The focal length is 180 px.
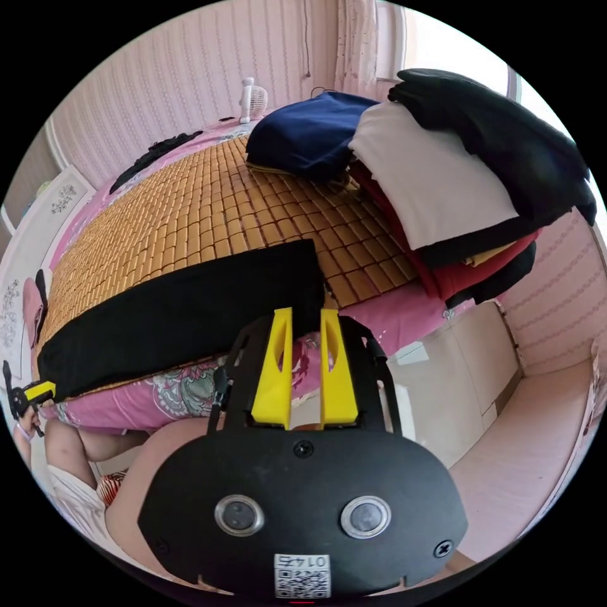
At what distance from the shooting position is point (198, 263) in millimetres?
245

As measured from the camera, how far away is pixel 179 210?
1.072 feet

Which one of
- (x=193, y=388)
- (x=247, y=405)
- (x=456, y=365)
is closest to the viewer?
(x=247, y=405)

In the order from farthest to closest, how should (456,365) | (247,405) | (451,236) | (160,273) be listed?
1. (456,365)
2. (160,273)
3. (451,236)
4. (247,405)

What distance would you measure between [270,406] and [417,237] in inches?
6.76

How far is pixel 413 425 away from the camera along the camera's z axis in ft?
2.14

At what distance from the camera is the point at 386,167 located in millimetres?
126

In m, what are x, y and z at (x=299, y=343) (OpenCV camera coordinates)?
(-0.007, 0.041, 0.209)

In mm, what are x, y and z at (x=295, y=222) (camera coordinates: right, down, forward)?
(-16, -147, 278)

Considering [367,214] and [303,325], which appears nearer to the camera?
[303,325]

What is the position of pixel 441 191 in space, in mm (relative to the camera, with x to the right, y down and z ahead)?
(120, -104, 106)

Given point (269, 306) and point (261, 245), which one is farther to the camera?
point (261, 245)

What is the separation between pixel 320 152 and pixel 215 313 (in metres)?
0.32

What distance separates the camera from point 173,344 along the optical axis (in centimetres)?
19.9

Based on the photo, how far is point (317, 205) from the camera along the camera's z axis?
0.30m

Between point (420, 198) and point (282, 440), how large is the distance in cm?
19.0

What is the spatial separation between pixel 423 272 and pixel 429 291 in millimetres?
26

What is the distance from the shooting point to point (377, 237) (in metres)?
0.26

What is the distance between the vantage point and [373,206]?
0.29 meters

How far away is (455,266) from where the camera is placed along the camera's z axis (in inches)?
6.54

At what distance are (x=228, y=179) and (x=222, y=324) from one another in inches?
15.71

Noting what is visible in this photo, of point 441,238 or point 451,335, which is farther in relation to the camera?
point 451,335

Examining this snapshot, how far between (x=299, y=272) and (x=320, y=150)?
239 millimetres
